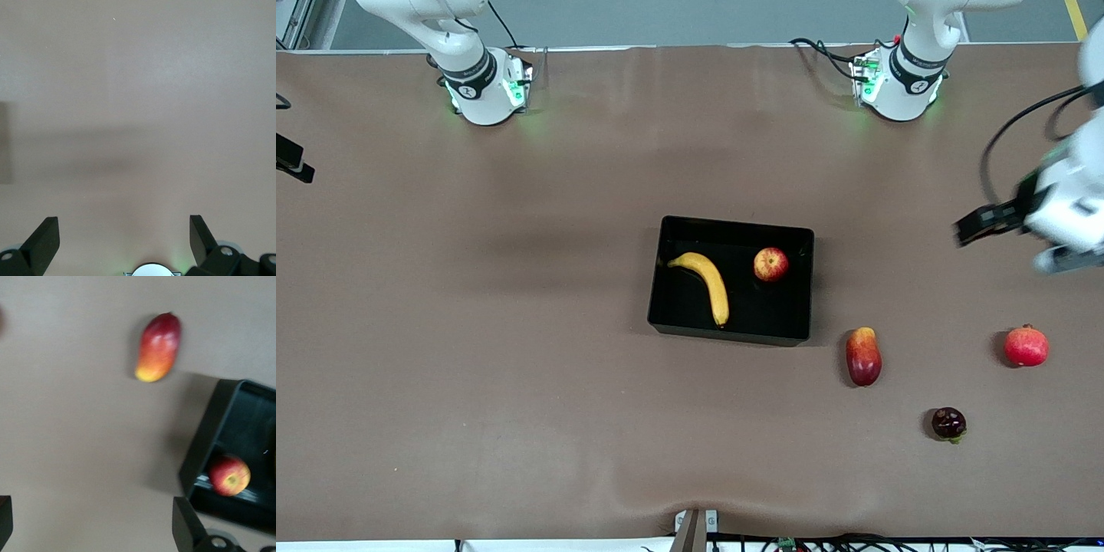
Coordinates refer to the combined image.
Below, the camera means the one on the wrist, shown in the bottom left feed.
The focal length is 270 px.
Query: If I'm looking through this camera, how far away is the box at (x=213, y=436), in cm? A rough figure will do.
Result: 45 cm
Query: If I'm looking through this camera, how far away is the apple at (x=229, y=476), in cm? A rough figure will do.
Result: 49 cm
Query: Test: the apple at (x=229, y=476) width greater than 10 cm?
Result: no
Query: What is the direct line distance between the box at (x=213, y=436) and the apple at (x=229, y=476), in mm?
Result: 96 mm
